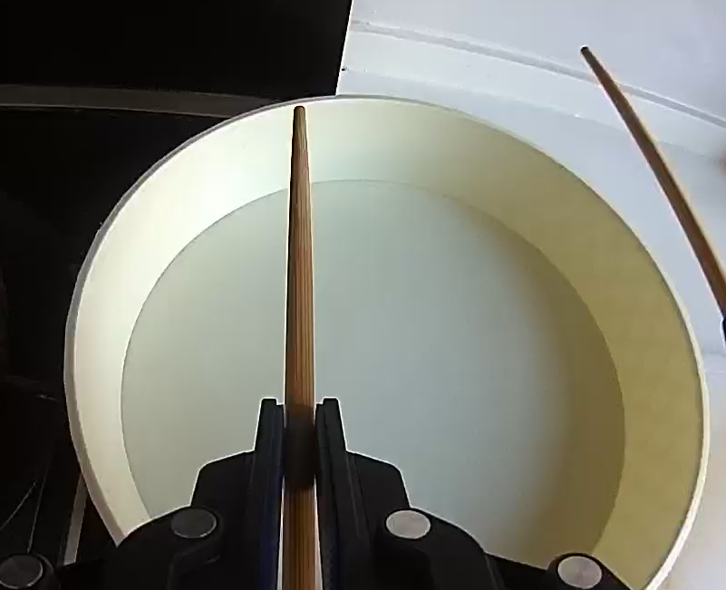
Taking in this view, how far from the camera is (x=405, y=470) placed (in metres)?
0.245

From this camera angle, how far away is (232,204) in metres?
0.299

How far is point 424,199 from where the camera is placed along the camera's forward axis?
0.335 m

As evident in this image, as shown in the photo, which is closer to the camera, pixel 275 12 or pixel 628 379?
pixel 628 379

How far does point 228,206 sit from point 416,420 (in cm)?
15.3

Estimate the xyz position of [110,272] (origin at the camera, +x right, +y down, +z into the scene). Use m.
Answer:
(-0.108, -0.009, 0.221)

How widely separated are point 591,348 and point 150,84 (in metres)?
0.350

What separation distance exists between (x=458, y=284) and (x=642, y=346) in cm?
11.2

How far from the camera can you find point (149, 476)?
217 mm

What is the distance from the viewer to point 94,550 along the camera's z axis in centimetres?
20.7

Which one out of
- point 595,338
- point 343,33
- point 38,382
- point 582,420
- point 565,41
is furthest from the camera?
point 565,41

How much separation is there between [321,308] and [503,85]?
0.295 m

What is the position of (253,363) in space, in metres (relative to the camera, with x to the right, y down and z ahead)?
(-0.051, 0.033, 0.257)

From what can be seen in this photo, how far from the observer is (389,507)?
0.087 meters

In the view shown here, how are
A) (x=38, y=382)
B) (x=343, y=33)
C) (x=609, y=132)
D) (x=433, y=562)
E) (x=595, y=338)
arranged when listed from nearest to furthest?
(x=433, y=562) < (x=38, y=382) < (x=595, y=338) < (x=343, y=33) < (x=609, y=132)

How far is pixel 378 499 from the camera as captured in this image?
8.9 centimetres

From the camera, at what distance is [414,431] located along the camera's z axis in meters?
0.256

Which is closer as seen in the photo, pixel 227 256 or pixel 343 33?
pixel 227 256

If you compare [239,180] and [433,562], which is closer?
[433,562]

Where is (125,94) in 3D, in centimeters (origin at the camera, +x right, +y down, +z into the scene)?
(-17.5, -15.1, 37.0)

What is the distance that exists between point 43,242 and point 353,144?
18.0 centimetres

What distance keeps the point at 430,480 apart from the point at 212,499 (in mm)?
175

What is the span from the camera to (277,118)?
10.97 inches
